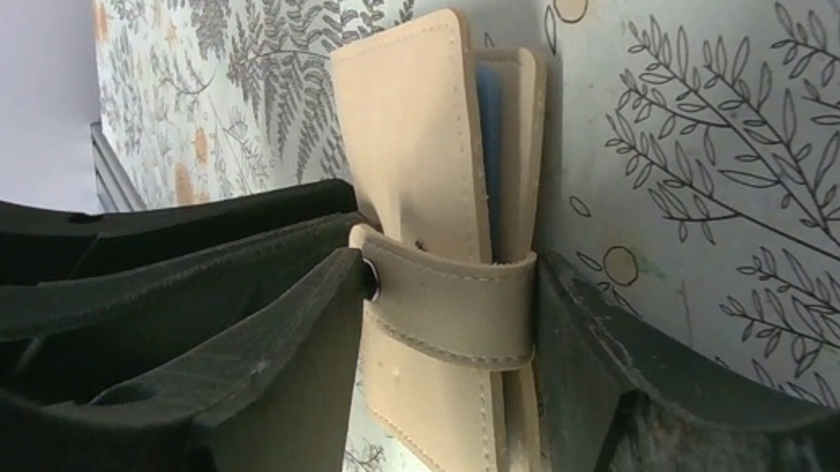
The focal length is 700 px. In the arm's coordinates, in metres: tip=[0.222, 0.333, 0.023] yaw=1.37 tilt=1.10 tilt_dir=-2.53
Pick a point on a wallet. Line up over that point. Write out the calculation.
Wallet: pixel (446, 351)
Spot straight below the gripper: (447, 267)
Offset right in the picture ≈ 0.006 m
Offset up in the picture ≈ -0.015 m
Picture right, in the arm's axes = (cos(yaw), sin(yaw)) = (cos(1.37), sin(1.37)) = (0.199, 0.980)
Picture up, in the arm's axes = (-sin(yaw), cos(yaw)) = (-0.980, 0.199)
Move = offset right × picture right + offset up × picture up = 0.006 × (0.199, 0.980) + (-0.015) × (-0.980, 0.199) = (0.016, 0.003) m
New position = tip + move = (0.222, 0.333) + (0.016, 0.003) = (0.238, 0.336) m
Length of the move = √(0.016² + 0.003²) = 0.016 m
Lined up before moving (within 0.02 m)? 0.016 < 0.02, so yes
